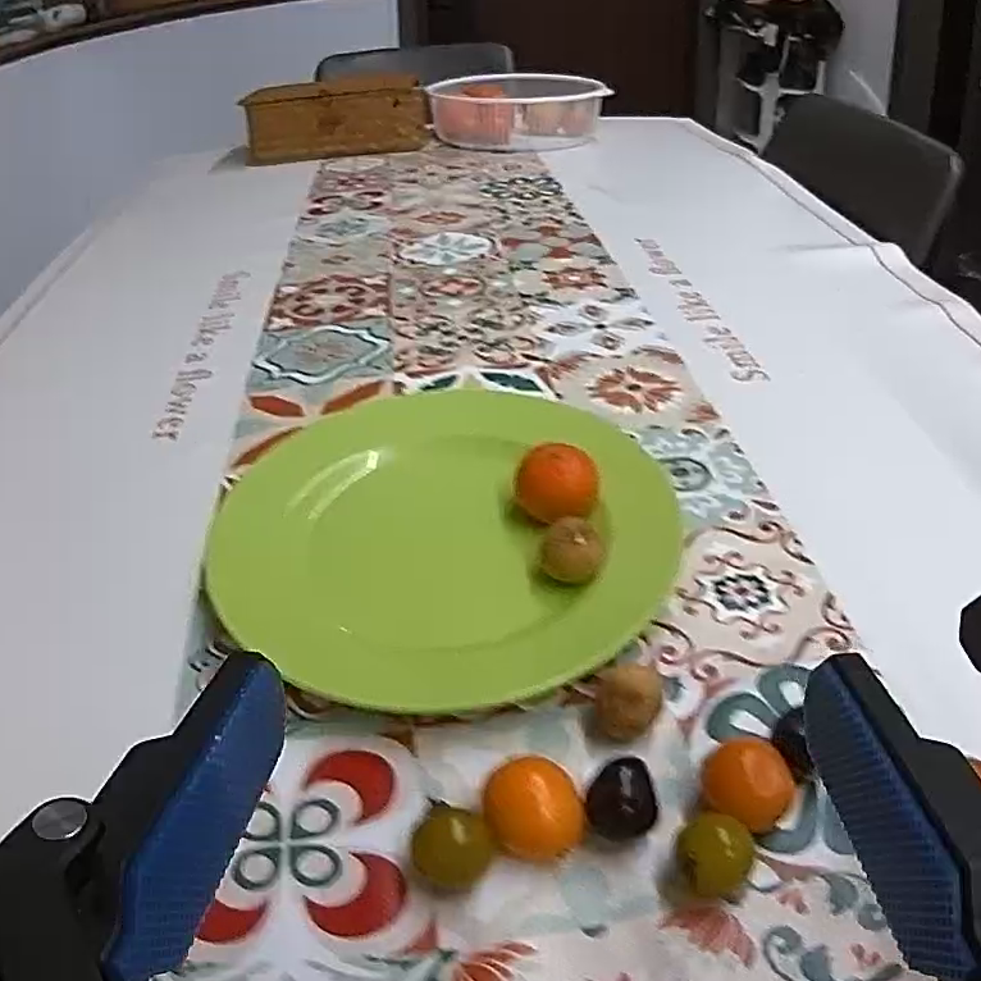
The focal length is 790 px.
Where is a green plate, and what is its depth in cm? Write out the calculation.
Pixel: (372, 556)
Edge pixels: (205, 552), (679, 552)
Size in pixels = 679 - 205 = 474 px
Actual size ≈ 21.3 cm
Depth = focal length · actual size / size in pixels = 790 · 21.3 / 474 = 35.5 cm
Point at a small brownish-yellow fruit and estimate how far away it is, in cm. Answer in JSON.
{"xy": [570, 551], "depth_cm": 32.8}
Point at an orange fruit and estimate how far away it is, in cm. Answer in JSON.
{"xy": [535, 816], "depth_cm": 23.1}
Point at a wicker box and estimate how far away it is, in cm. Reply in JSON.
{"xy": [378, 112], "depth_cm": 99.8}
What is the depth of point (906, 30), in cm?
163.1
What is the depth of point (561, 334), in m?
0.55
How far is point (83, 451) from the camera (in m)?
0.44
